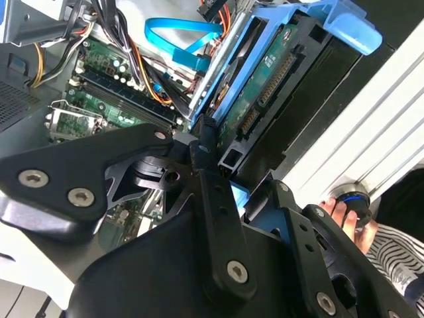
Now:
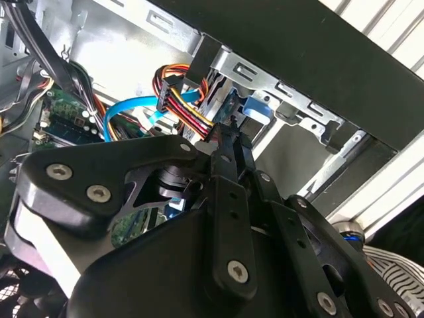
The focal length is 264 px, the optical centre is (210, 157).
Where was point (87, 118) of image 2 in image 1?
[118, 68]
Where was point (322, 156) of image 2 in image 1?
hidden
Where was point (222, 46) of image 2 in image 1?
out of view
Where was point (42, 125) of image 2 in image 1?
[77, 72]
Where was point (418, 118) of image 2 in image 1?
[412, 16]
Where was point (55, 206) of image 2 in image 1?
moved
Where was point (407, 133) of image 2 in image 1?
[403, 32]
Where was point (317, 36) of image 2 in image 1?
out of view
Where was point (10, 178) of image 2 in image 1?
[45, 123]
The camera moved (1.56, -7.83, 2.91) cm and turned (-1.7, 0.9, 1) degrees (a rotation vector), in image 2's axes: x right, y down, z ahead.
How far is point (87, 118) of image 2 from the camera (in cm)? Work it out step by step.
In image 1: (118, 68)
Lens distortion: small
Corrected for the turn = (118, 68) rotated by (1.7, -0.9, -1) degrees = (111, 60)
Disparity in y = 60 - 118 = -58 px
Pixels from centre = 60 - 157 = -97 px
Depth = (focal length × move down - pixels from centre × move ahead) / disparity = (264 × (-7.83) - (-97) × 2.91) / (-58) = (-2067.12 - (-282.27)) / (-58) = -1784.85 / (-58) = 30.8 cm
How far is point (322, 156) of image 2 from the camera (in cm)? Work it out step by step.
In image 1: hidden, so can't triangulate
Depth ≈ 18.1 cm
